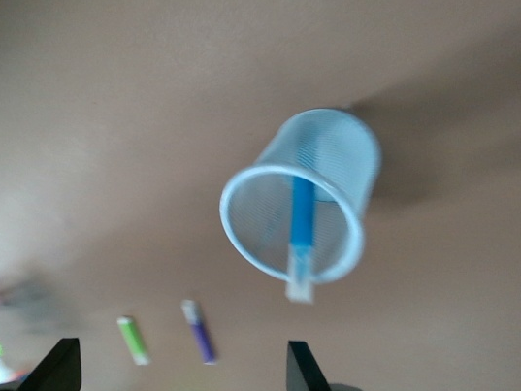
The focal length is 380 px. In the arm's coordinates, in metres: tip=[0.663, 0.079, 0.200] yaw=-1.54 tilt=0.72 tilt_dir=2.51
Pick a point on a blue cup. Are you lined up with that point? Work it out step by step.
Blue cup: at (336, 165)
Spot straight below the gripper: (293, 186)
Error right in the image ≈ 0.020 m
Error up in the image ≈ -0.001 m
Image right, in the arm's axes = (cos(yaw), sin(yaw)) = (cos(-1.54), sin(-1.54)) = (0.031, -1.000)
Image up, in the arm's axes = (-sin(yaw), cos(yaw)) = (1.000, 0.031)
Move = error right × image right + error up × image up = 0.020 × (0.031, -1.000) + (-0.001) × (1.000, 0.031) = (0.000, -0.020) m
Goal = tip + move = (0.663, 0.079) + (0.000, -0.020) = (0.663, 0.059) m
Distance to move = √(0.000² + (-0.020)²) = 0.02000 m
Lined up (within 0.02 m)? 0.02000 ≥ 0.02, so no
